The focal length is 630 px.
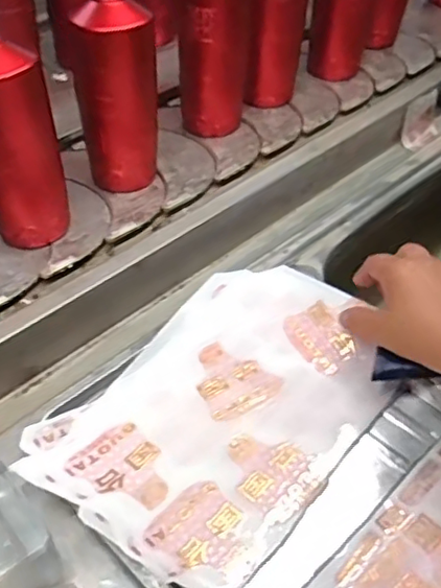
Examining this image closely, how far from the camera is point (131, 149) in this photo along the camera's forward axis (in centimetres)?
67.1

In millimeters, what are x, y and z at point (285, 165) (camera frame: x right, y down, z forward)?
(75, -148, 731)

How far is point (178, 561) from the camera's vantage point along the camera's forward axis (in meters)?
0.417

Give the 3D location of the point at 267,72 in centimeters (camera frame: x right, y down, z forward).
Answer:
(5.9, -28.0, 80.8)

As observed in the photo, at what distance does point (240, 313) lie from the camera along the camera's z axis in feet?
1.923

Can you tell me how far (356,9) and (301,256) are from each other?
1.351ft

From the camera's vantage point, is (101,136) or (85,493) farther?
(101,136)

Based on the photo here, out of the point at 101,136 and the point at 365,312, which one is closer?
the point at 365,312

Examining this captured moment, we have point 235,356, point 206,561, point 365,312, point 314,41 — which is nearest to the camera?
point 206,561

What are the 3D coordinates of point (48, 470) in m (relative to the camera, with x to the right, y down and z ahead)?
(-0.126, 0.129, 0.454)

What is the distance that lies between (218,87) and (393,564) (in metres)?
0.548

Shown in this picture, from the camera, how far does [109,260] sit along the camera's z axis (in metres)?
0.620

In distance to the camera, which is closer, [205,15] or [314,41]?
[205,15]

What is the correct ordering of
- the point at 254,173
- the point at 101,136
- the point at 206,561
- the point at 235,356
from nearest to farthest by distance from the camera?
the point at 206,561 → the point at 235,356 → the point at 101,136 → the point at 254,173

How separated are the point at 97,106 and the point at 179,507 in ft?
1.305

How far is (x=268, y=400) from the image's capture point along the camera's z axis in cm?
52.6

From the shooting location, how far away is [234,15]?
0.707 metres

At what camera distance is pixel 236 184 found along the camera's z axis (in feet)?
2.326

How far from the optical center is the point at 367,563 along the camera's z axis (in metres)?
0.427

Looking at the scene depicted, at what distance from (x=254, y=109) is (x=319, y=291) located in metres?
0.340

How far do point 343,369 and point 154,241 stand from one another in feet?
0.755

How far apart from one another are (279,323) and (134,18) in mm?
317

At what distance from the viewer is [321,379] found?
542 millimetres
